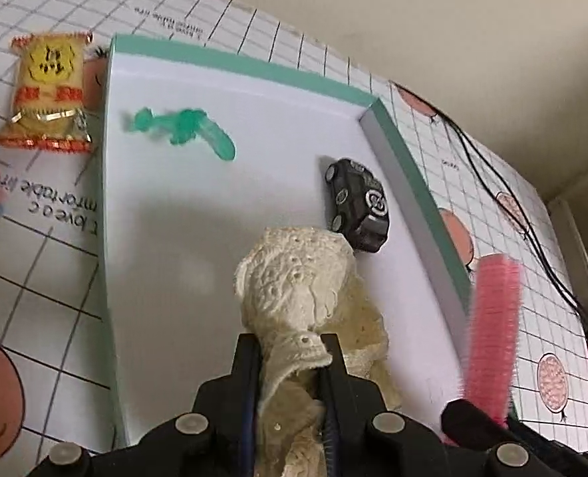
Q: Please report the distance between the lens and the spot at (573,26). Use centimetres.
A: around 39.3 centimeters
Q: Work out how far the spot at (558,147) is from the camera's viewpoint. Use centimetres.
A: around 54.3 centimeters
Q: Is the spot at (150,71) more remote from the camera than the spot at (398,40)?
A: no
